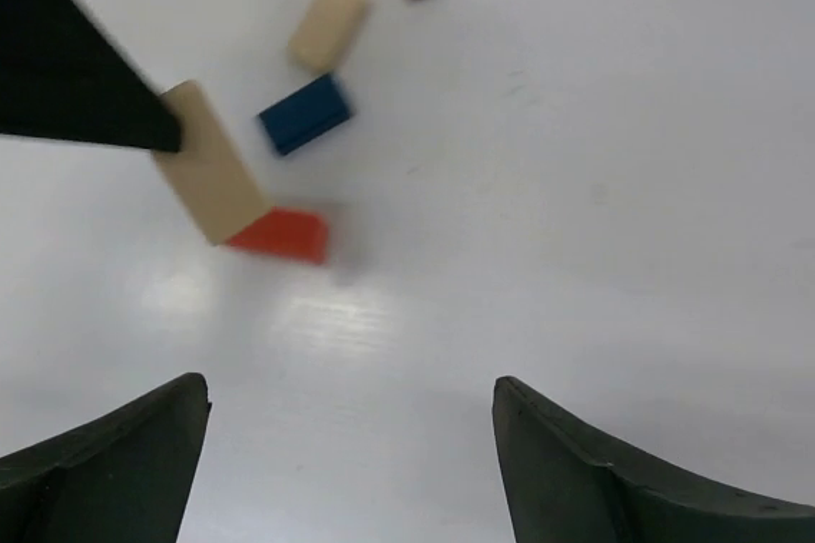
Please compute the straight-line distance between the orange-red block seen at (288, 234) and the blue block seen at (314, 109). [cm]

8.8

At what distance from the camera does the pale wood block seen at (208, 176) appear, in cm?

22.4

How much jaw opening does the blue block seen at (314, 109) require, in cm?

3.2

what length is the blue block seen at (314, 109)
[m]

0.056

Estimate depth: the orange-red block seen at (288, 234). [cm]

35.1

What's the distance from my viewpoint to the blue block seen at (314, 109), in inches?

14.5

